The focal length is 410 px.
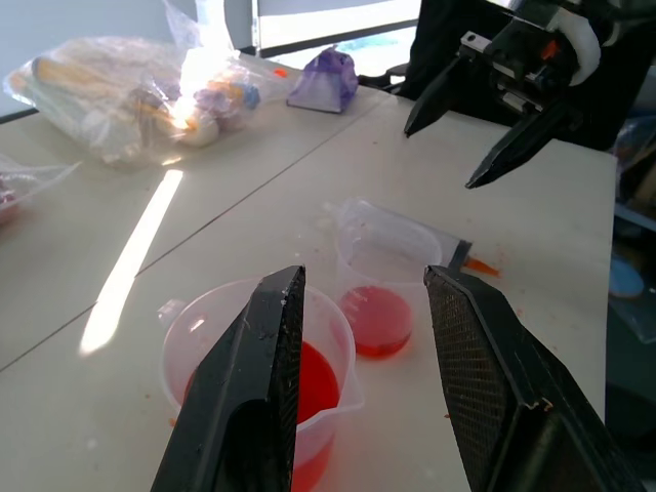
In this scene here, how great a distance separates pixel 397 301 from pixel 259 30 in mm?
994

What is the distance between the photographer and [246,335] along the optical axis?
0.069 meters

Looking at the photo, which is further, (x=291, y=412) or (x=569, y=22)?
(x=569, y=22)

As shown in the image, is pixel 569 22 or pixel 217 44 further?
pixel 217 44

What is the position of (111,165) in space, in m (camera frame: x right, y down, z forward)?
(-0.265, -0.103, 0.490)

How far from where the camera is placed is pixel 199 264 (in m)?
0.380

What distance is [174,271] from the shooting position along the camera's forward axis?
372 millimetres

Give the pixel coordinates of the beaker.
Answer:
(190, 319)

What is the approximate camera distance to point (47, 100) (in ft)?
1.664

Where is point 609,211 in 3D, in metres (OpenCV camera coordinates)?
(0.359, -0.048, 0.506)

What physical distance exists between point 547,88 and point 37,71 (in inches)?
23.76

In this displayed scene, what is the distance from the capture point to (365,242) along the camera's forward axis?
1.350 ft

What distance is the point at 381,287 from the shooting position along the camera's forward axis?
31.1cm

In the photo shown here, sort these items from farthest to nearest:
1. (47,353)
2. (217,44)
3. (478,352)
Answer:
1. (217,44)
2. (47,353)
3. (478,352)

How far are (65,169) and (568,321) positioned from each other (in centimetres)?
50.9

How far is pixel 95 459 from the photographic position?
246 millimetres

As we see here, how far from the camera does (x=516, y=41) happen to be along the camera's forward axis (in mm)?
261

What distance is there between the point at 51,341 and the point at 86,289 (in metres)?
0.055
